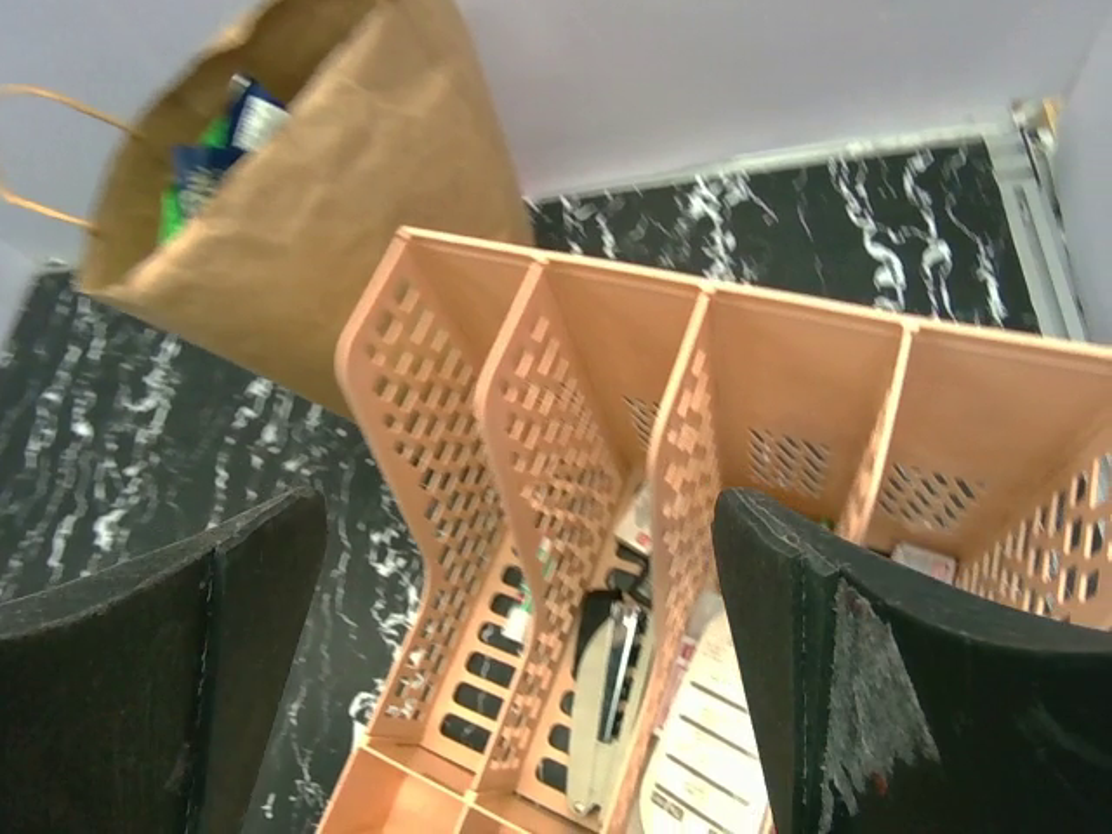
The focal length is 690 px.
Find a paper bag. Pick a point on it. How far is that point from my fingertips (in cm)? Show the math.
Where the fingertips would meet: pixel (520, 500), depth ≈ 14.9 cm
Paper bag: pixel (330, 209), depth ≈ 39.4 cm
Ahead = object depth - fingertip depth = 39.4 - 14.9 = 24.5 cm
Right of the fingertips ≈ -12.3 cm
Down from the fingertips ≈ -14.1 cm
Distance = √(ahead² + right² + down²) = √(24.5² + (-12.3)² + (-14.1)²) = 30.8 cm
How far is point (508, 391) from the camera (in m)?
0.323
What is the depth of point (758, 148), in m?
0.661
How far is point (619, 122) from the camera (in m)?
0.655
